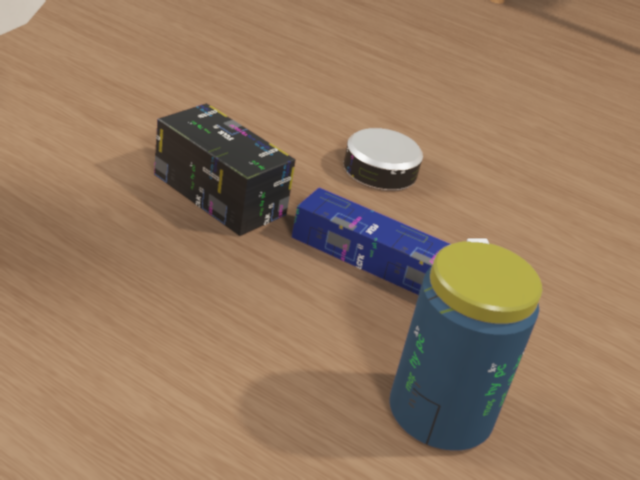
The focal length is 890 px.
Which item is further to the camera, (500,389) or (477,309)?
(500,389)

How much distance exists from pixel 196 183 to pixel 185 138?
0.046 metres

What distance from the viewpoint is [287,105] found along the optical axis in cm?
110.3

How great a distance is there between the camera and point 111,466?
622 millimetres

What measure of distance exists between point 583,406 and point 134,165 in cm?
50.8

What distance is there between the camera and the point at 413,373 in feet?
2.162

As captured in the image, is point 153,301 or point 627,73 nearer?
point 153,301

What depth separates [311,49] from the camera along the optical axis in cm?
125.1

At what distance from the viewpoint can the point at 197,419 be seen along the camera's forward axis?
0.669 m

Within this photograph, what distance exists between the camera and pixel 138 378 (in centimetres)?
69.3

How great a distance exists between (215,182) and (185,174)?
0.149 feet

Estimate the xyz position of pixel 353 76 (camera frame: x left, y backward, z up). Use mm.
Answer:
(-45, -1202, 221)

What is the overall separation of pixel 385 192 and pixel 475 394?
0.373m

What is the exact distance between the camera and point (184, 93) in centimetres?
108.5

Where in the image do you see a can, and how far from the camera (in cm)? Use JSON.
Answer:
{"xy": [382, 159], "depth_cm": 96.0}

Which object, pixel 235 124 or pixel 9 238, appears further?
pixel 235 124

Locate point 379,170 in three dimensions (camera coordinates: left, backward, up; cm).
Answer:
(-6.4, -95.7, 7.5)

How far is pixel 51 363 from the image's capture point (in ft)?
2.267
